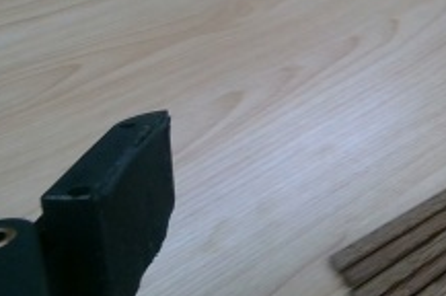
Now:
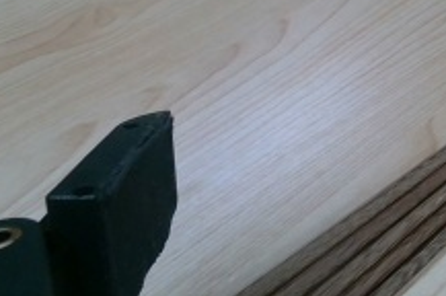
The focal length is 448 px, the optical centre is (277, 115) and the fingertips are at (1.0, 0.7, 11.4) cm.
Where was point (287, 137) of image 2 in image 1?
[403, 115]
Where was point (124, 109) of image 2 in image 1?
[266, 83]
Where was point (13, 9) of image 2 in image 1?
out of view
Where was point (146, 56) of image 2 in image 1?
[281, 42]
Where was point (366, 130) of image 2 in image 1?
out of view
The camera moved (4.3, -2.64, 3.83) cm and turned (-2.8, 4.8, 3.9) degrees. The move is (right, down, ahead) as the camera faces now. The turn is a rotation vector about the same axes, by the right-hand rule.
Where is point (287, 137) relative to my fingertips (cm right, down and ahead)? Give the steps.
In image 1: (403, 115)
Lens distortion: small
Without the rotation = (403, 115) rotated by (2.8, -4.8, -3.9) degrees = (363, 86)
Disparity in x = 363 − 287 = 76 px
Pixels from centre = 363 − 277 = 86 px
Depth = (focal length × move right − pixels from centre × move ahead) ÷ disparity = (448 × 4.3 − 86 × 3.83) ÷ 76 = (1926.4 − 329.38) ÷ 76 = 1597.02 ÷ 76 = 21.0 cm
Right of the camera = (x − centre x) × depth ÷ focal length = (287 − 277) × 21.0 ÷ 448 = 0.5 cm
Down from the camera = (y − centre y) × depth ÷ focal length = (137 − 115) × 21.0 ÷ 448 = 1.0 cm
Offset = (right, down, depth) − fingertips = (0.5, 1.0, 21.0) − (1.0, 0.7, 11.4) = (-0.5, 0.3, 9.6) cm
Between the fingers? no
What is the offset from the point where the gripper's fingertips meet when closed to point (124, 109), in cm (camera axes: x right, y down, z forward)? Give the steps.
In image 1: (266, 83)
Lens distortion: small
Without the rotation = (266, 83) rotated by (2.8, -4.8, -3.9) degrees = (225, 63)
Disparity in x = 225 − 124 = 101 px
Pixels from centre = 225 − 277 = -52 px
Depth = (focal length × move right − pixels from centre × move ahead) ÷ disparity = (448 × 4.3 − (-52) × 3.83) ÷ 101 = (1926.4 − (-199.16)) ÷ 101 = 2125.56 ÷ 101 = 21.0 cm
Right of the camera = (x − centre x) × depth ÷ focal length = (124 − 277) × 21.0 ÷ 448 = -7.2 cm
Down from the camera = (y − centre y) × depth ÷ focal length = (109 − 115) × 21.0 ÷ 448 = -0.3 cm
Offset = (right, down, depth) − fingertips = (-7.2, -0.3, 21.0) − (1.0, 0.7, 11.4) = (-8.2, -1.0, 9.6) cm
Between the fingers? no
